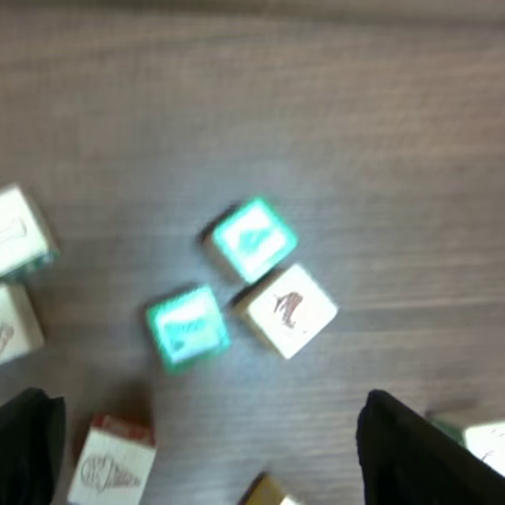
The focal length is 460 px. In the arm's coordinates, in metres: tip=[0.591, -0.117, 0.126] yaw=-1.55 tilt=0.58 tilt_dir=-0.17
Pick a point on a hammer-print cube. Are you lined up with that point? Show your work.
Hammer-print cube: at (3, 229)
Spot straight below the gripper: (165, 358)
Offset right in the picture ≈ -0.070 m
Offset up in the picture ≈ 0.053 m
Picture right, in the arm's axes = (cos(yaw), sin(yaw)) = (cos(-1.55), sin(-1.55)) = (0.021, -1.000)
Picture up, in the arm's axes = (-sin(yaw), cos(yaw)) = (1.000, 0.021)
Move = offset right · picture right + offset up · picture up = -0.070 · (0.021, -1.000) + 0.053 · (1.000, 0.021) = (0.052, 0.071) m
Target = tip + move = (0.591, -0.117) + (0.052, 0.071) = (0.643, -0.046) m
Distance to move = √(0.052² + 0.071²) = 0.088 m
Lined up (within 0.02 m)? 0.088 ≥ 0.02, so no
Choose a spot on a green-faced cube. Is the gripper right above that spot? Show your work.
Green-faced cube: at (187, 327)
Spot straight below the gripper: (165, 358)
Offset right in the picture ≈ 0.009 m
Offset up in the picture ≈ 0.013 m
Picture right, in the arm's axes = (cos(yaw), sin(yaw)) = (cos(-1.55), sin(-1.55)) = (0.021, -1.000)
Picture up, in the arm's axes = (-sin(yaw), cos(yaw)) = (1.000, 0.021)
Move = offset right · picture right + offset up · picture up = 0.009 · (0.021, -1.000) + 0.013 · (1.000, 0.021) = (0.013, -0.009) m
Target = tip + move = (0.591, -0.117) + (0.013, -0.009) = (0.604, -0.126) m
Distance to move = √(0.013² + (-0.009)²) = 0.016 m
Lined up (within 0.02 m)? 0.016 < 0.02, so yes
